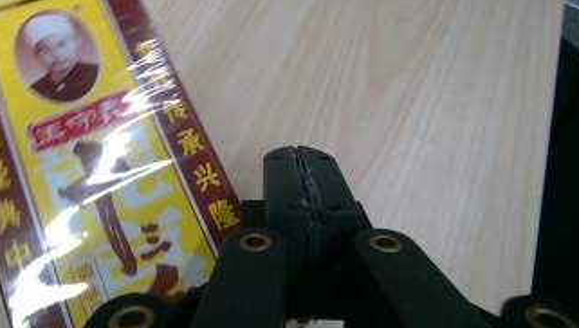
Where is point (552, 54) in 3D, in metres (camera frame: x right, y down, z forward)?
(0.113, -0.047, 0.175)

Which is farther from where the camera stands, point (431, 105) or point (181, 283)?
point (431, 105)

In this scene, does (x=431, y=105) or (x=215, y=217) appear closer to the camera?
(x=215, y=217)

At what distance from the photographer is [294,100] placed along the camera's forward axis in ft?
0.47

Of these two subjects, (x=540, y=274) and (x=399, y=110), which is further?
(x=540, y=274)

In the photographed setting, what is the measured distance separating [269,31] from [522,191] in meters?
0.11

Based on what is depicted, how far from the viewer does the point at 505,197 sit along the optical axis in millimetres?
145

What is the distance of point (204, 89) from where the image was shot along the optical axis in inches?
5.45

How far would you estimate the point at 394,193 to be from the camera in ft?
0.45

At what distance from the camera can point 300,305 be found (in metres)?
0.08

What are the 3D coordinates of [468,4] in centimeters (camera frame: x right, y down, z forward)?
(7.9, -7.1, 17.7)

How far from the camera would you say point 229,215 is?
8.8 centimetres

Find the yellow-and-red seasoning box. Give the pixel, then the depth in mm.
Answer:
(82, 173), 96 mm

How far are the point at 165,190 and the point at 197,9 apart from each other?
0.08 metres

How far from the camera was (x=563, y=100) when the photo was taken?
0.26 m

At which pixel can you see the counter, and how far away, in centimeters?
(383, 54), 15.8 centimeters

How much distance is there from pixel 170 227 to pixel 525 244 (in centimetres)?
11.9

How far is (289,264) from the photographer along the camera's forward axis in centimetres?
8.0

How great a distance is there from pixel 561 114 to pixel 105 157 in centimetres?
26.5
